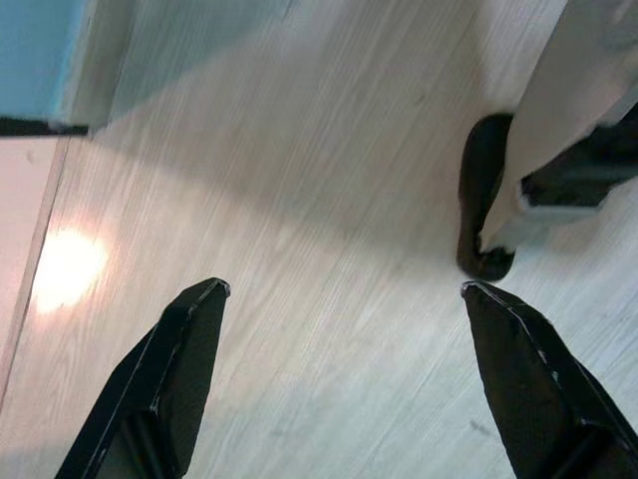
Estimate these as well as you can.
Need to know how much deeper point (x=268, y=312) is than point (x=429, y=43). Reply in plain English. 0.096 m.
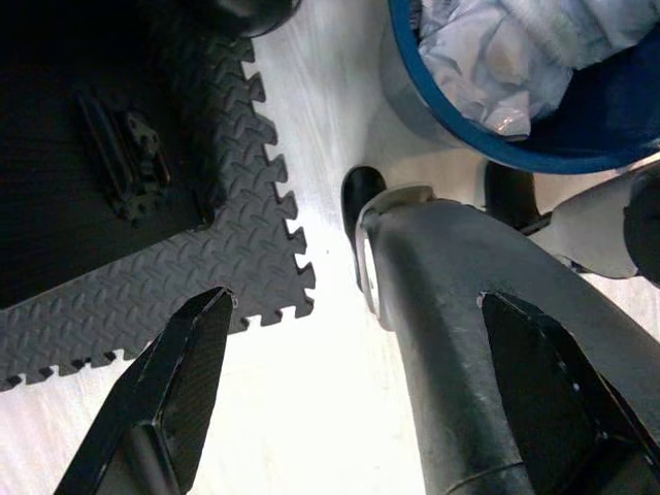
Need to know how much deeper point (x=527, y=161) is than point (x=178, y=431). Reply in plain English. 0.259 m.
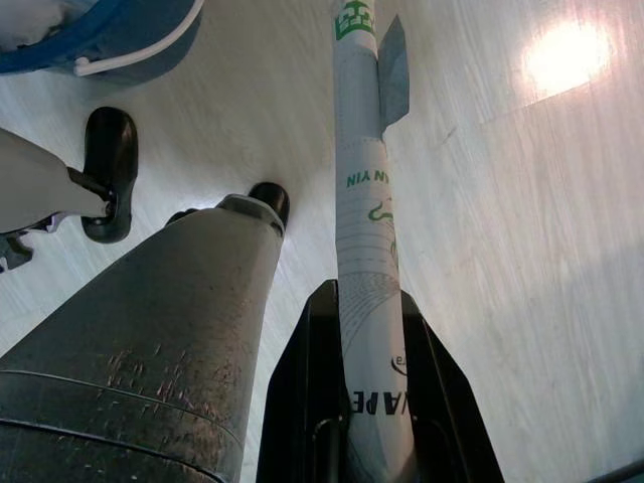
Need to know how much deeper point (x=505, y=249) is than point (x=120, y=369). Reply in plain English. 0.527 m.
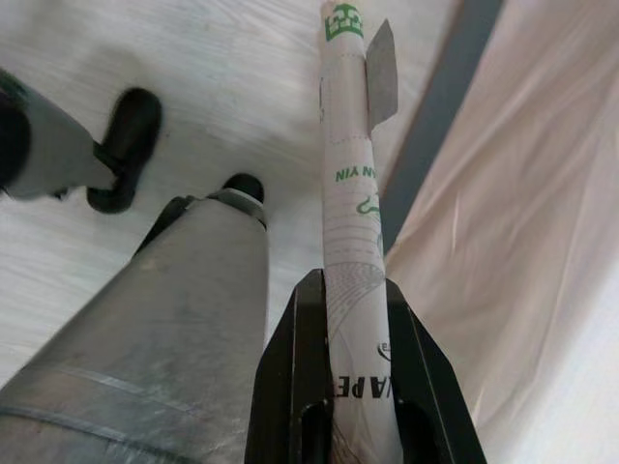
Need to know how much deeper point (x=541, y=145) is than point (x=313, y=345). Reply in plain English. 0.352 m.
